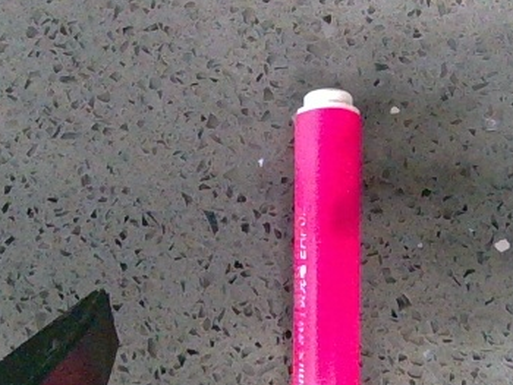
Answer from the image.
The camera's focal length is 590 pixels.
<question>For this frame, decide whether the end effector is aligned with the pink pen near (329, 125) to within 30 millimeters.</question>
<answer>Yes.</answer>
